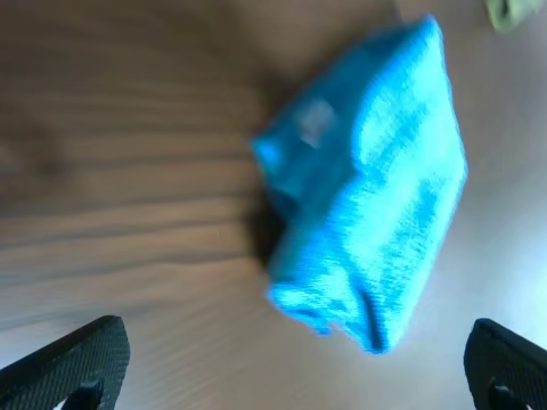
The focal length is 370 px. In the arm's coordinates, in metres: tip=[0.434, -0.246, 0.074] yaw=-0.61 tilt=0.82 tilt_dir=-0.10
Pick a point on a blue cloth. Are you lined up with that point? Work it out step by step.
Blue cloth: pixel (360, 154)
Where the gripper would land if lowered straight down: (160, 272)
Gap right in the picture: about 0.074 m
Gap up in the picture: about 0.050 m
Picture right, in the arm's axes = (cos(yaw), sin(yaw)) = (cos(-0.61), sin(-0.61)) = (0.820, -0.573)
Picture up, in the arm's axes = (-sin(yaw), cos(yaw)) = (0.573, 0.820)
Move = gap right * picture right + gap up * picture up = 0.074 * (0.820, -0.573) + 0.050 * (0.573, 0.820) = (0.089, -0.001) m
Goal = tip + move = (0.434, -0.246) + (0.089, -0.001) = (0.523, -0.247) m
Distance to move = sqrt(0.089^2 + (-0.001)^2) = 0.089 m
Lined up (within 0.02 m)? 0.089 >= 0.02, so no
